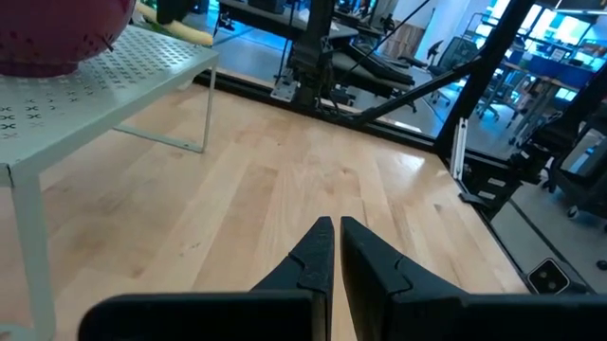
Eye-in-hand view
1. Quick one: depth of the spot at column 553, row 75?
The spot at column 553, row 75 sits 3340mm from the camera.
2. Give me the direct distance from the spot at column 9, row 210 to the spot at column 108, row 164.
The vector from the spot at column 9, row 210 to the spot at column 108, row 164 has a length of 114mm.
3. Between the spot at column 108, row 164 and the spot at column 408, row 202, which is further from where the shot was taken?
Checking the spot at column 408, row 202 against the spot at column 108, row 164, the farther from the camera turns out to be the spot at column 408, row 202.
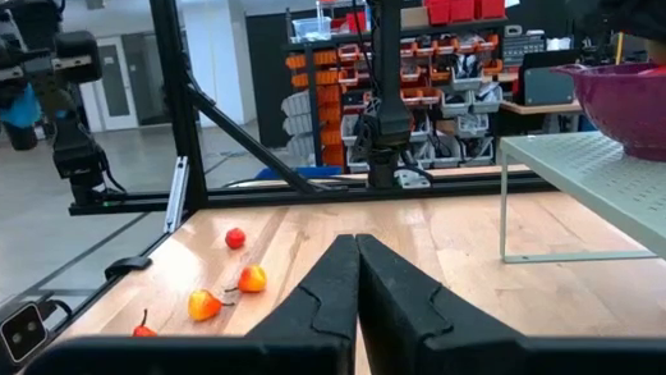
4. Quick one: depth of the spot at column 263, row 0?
The spot at column 263, row 0 sits 4930mm from the camera.
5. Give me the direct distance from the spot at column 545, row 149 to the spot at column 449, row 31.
The vector from the spot at column 545, row 149 to the spot at column 449, row 31 has a length of 2282mm.
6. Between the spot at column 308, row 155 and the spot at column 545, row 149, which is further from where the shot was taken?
Checking the spot at column 545, row 149 against the spot at column 308, row 155, the farther from the camera turns out to be the spot at column 308, row 155.
